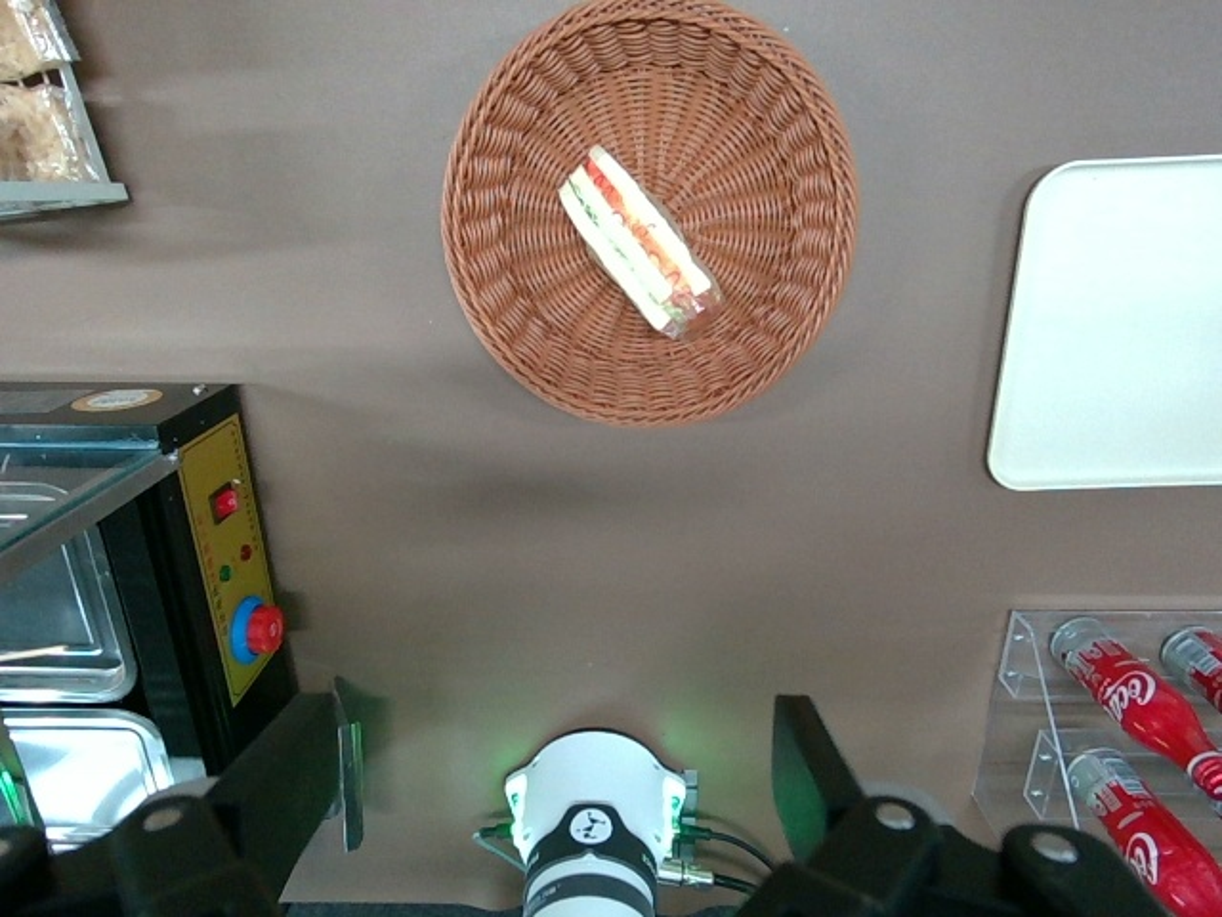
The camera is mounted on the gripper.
**Given a maximum jaw aperture of 80 mm, is the sandwich narrow enough to be grasped between the jaws?**
yes

**Given the reddish-brown wicker basket at column 518, row 325, is the cream tray at column 1117, row 325 left or right of it in the image?**
right

**Which direction, right or left, gets the cream tray at column 1117, row 325 over to the sandwich?**
left

